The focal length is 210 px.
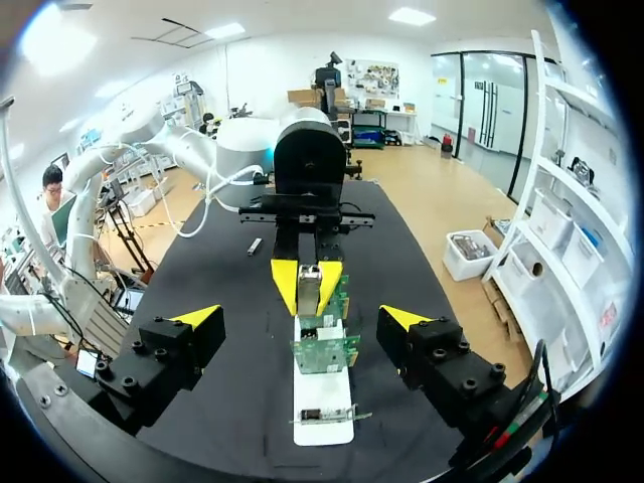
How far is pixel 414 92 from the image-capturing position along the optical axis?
2.959 m

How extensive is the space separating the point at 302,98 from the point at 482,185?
3026 millimetres

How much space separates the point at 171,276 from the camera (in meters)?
0.443

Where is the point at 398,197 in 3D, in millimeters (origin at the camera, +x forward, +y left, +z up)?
(2063, -949, 385)

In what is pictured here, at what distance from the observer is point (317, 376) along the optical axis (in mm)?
261

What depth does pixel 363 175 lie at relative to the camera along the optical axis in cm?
251.6

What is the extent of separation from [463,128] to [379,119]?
1.768 meters

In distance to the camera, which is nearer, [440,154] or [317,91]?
[317,91]

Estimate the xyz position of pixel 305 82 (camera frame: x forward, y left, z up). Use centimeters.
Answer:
(284.5, 4.9, 251.3)

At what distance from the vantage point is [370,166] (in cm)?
274.6

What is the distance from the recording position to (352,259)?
45.8 centimetres

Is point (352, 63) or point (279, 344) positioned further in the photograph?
point (352, 63)

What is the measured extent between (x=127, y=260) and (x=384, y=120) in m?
4.286

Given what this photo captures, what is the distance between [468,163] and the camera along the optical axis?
3005 millimetres

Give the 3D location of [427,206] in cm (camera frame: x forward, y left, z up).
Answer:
(190.9, -120.7, 28.1)

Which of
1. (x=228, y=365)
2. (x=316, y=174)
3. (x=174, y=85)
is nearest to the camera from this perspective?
(x=316, y=174)

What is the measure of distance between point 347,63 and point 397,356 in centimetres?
394.3

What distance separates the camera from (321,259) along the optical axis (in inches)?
6.81

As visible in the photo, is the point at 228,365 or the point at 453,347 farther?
the point at 228,365

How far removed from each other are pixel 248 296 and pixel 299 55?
3.725 m

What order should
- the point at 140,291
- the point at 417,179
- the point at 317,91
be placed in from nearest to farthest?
the point at 140,291 → the point at 317,91 → the point at 417,179

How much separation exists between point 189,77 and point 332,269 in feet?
14.102

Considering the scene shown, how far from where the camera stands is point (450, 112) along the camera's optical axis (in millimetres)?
2936
